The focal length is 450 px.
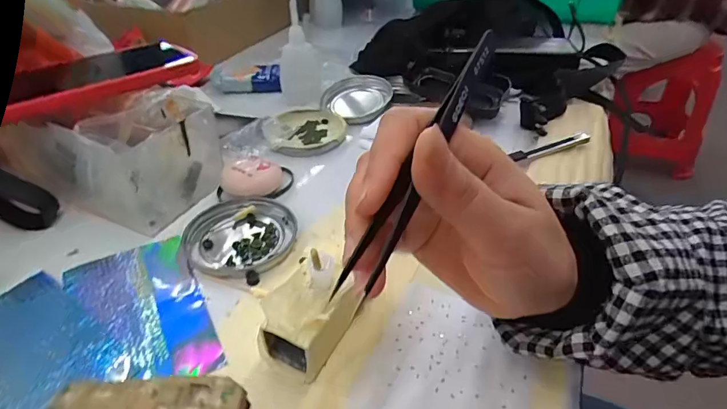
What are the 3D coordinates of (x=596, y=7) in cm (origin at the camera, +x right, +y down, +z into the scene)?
(37.1, -31.4, 70.9)

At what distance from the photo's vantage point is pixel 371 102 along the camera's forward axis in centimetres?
49.7

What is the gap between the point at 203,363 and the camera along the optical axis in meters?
0.249

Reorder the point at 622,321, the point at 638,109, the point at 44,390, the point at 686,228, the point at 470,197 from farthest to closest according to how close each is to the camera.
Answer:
the point at 638,109 > the point at 686,228 > the point at 44,390 > the point at 622,321 > the point at 470,197

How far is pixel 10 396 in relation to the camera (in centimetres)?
23.5

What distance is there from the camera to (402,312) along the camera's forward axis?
0.902 feet

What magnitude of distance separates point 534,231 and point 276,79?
1.353 ft

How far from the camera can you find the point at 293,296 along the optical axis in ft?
0.794

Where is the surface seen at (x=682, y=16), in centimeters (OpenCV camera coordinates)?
(103.4, -60.9, 144.7)

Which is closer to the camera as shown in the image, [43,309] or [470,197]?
[470,197]

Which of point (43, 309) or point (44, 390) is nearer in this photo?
point (44, 390)

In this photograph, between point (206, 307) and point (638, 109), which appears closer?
point (206, 307)

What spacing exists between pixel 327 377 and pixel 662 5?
1718mm

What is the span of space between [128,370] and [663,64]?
74.38 inches

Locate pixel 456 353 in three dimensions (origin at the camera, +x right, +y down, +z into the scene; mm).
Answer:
(53, 84, 252)

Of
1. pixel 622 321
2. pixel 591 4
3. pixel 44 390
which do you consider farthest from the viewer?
pixel 591 4

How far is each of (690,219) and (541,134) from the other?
18.2 centimetres

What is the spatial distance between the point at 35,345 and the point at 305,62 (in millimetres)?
367

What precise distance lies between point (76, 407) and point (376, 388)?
0.444 ft

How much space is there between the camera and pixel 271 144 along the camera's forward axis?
419 millimetres

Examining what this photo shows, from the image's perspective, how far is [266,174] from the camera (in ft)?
1.184

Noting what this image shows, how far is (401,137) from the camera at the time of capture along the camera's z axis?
0.170 meters

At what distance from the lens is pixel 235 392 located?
0.142m
